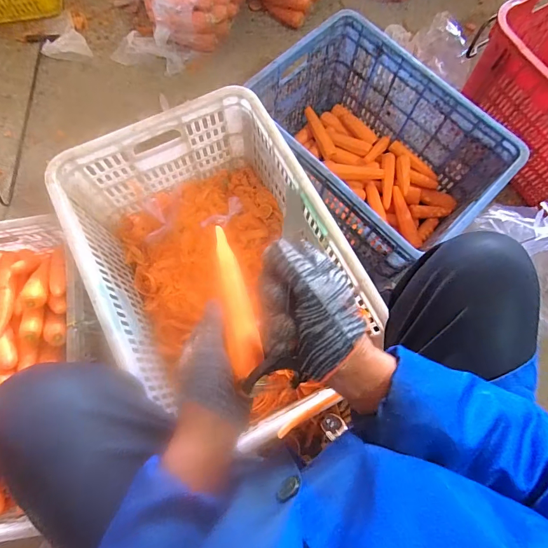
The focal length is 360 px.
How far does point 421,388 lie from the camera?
0.31 meters

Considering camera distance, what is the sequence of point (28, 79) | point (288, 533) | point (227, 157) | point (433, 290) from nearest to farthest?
1. point (288, 533)
2. point (433, 290)
3. point (227, 157)
4. point (28, 79)

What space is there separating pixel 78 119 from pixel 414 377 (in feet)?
3.87

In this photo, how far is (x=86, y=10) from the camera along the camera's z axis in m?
1.21

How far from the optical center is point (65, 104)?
3.600ft

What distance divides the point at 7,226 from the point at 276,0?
3.456ft

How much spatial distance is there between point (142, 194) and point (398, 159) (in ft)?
2.18

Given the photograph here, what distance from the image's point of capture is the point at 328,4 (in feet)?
3.99

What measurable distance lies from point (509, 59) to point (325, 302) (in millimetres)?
929

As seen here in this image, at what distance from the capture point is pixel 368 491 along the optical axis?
0.25 m

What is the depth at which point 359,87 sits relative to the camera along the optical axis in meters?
0.97

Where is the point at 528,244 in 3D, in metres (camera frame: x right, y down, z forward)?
(0.460, -0.053, 0.646)

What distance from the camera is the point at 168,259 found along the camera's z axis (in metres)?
0.83

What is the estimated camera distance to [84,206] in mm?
743

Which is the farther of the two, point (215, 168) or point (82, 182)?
point (215, 168)

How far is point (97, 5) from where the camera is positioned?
1.22m

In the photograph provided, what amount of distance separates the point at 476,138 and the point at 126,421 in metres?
0.89

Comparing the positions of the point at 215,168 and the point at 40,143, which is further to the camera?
the point at 40,143

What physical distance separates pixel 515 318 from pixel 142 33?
1.33m

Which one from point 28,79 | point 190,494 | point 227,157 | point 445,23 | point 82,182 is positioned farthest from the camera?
point 28,79

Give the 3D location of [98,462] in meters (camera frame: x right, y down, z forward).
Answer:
(-0.186, 0.200, 0.381)

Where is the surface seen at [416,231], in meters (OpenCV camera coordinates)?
(0.365, -0.110, 0.921)

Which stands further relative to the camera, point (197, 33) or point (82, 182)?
point (197, 33)
